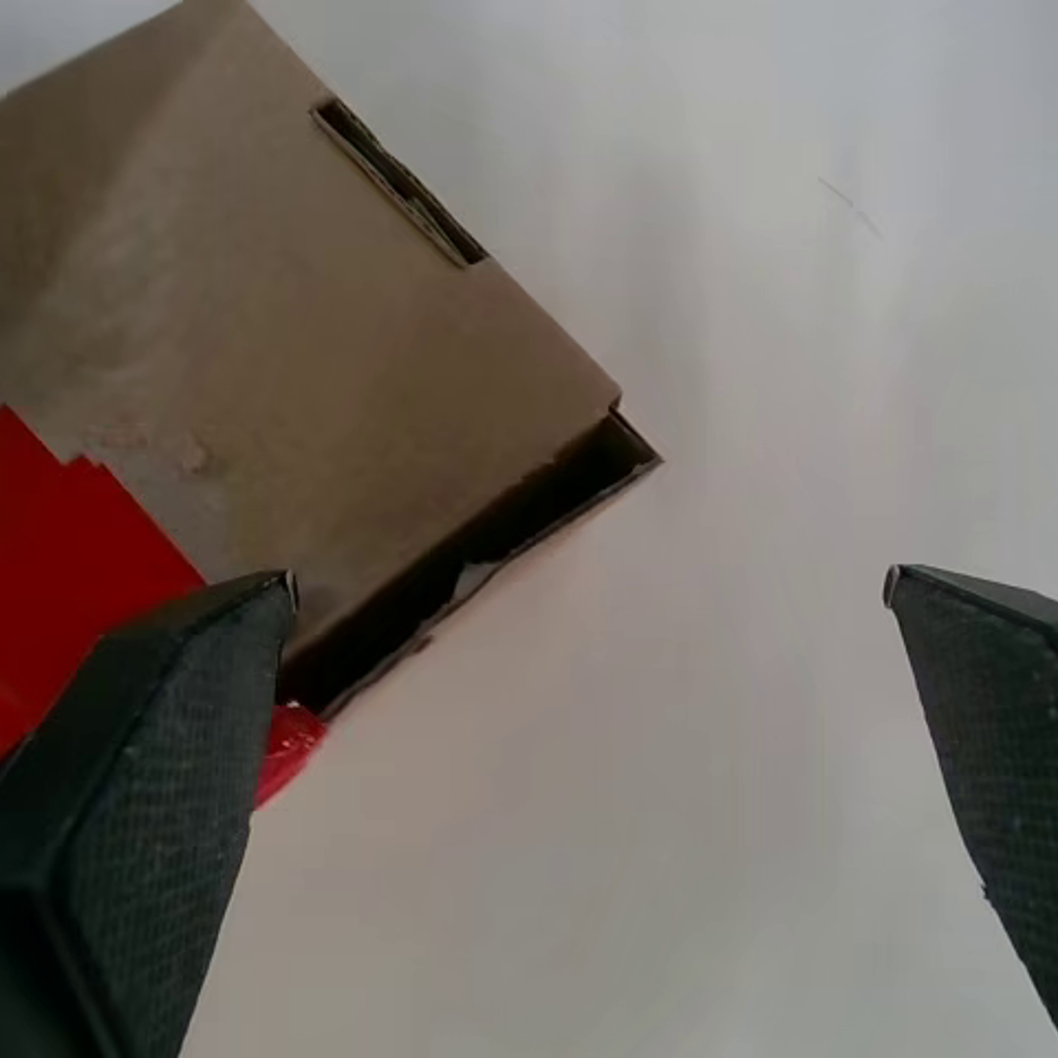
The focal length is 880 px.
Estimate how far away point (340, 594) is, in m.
0.11
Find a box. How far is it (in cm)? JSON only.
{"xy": [221, 298], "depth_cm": 11.3}
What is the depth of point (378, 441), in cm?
11.4
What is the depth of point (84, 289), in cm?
11.3
